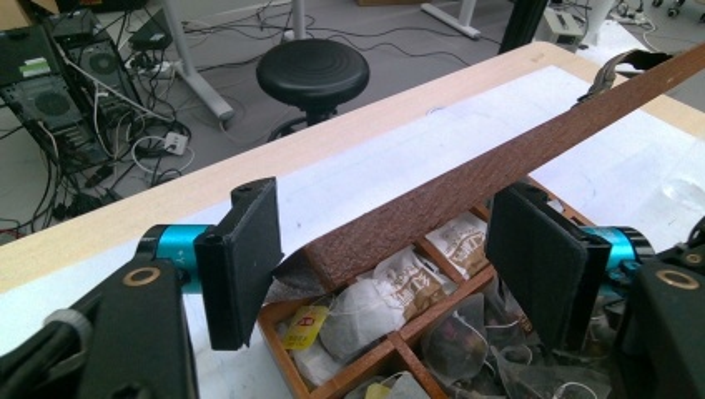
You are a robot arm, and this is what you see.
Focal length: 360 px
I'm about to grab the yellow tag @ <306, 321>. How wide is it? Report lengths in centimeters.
The yellow tag @ <306, 321>: about 1.8 centimeters.
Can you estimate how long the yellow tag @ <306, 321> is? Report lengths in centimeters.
Somewhere around 2.9 centimeters.
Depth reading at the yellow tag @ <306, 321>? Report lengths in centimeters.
It's roughly 23.5 centimeters from the lens.
